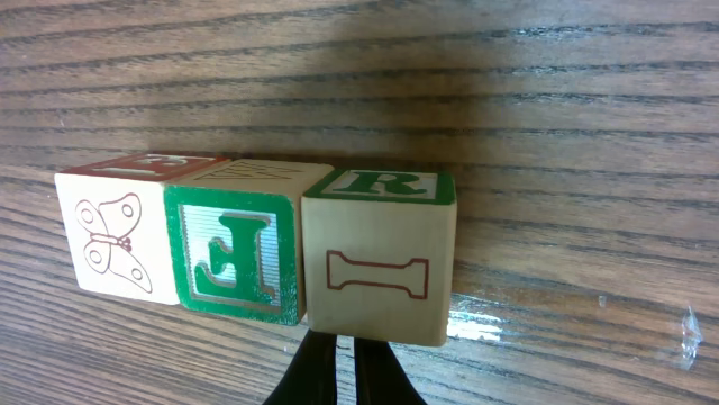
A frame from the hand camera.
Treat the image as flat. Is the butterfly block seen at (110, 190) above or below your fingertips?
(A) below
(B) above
B
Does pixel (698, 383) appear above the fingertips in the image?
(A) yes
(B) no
B
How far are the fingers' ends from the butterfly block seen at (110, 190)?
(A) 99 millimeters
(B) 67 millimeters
B
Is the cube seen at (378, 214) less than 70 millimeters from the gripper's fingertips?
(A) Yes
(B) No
A
